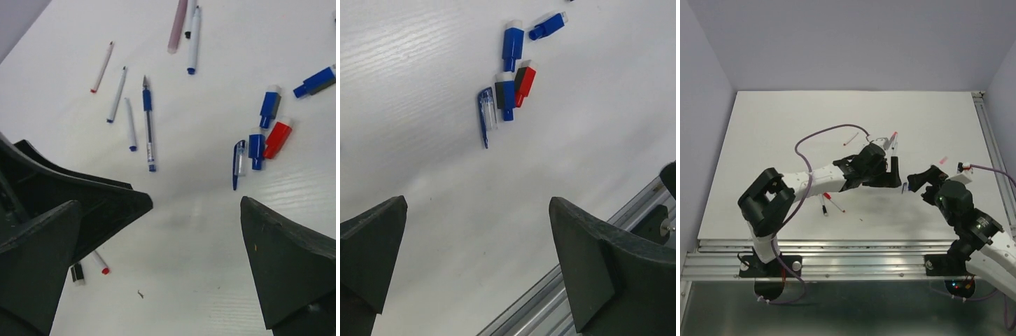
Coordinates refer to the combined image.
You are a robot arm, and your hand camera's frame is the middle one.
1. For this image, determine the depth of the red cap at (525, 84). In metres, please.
0.237 m or so.
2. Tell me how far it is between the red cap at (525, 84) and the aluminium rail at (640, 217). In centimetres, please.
I get 28.5 cm.
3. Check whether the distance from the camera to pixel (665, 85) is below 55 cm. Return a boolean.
true
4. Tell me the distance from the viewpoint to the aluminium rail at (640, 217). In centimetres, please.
The camera is 40.8 cm from the aluminium rail at (640, 217).
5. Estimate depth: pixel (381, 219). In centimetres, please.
It's roughly 11.3 cm from the lens.
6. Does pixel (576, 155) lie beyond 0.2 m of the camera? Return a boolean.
true
